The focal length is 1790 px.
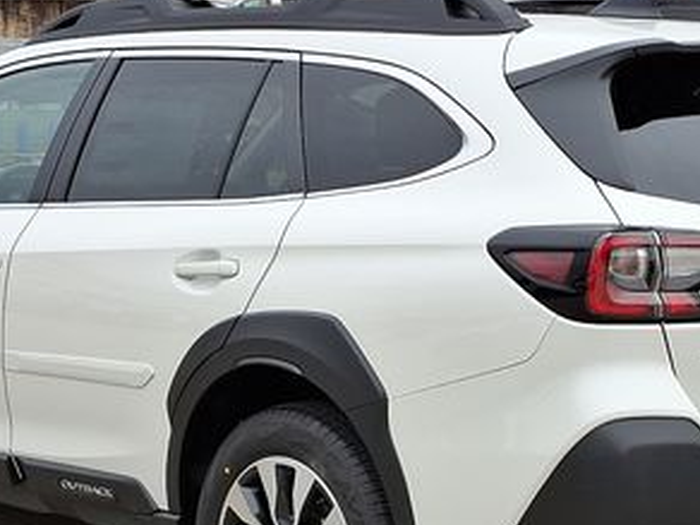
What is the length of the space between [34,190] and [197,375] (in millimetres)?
1056

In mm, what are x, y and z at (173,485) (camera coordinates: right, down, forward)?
(-457, 578, 4630)

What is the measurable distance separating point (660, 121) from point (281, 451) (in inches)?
46.9

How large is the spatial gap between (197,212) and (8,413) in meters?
0.94

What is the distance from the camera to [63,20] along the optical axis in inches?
225

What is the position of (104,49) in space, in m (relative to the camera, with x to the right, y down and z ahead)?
(-0.71, -0.62, 5.26)

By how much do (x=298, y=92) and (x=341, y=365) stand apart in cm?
86

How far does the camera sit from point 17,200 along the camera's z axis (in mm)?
5292

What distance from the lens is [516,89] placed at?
162 inches

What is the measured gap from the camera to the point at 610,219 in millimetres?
3791

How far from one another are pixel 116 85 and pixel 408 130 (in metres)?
1.19

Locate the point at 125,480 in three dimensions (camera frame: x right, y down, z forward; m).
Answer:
(-0.60, 0.58, 4.76)

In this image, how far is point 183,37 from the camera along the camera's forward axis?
5.03 metres

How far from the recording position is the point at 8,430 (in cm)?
514

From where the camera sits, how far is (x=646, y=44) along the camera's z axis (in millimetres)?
4112

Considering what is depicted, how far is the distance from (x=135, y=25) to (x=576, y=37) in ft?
5.10

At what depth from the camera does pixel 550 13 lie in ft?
15.6

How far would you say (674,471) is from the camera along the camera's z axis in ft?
12.1
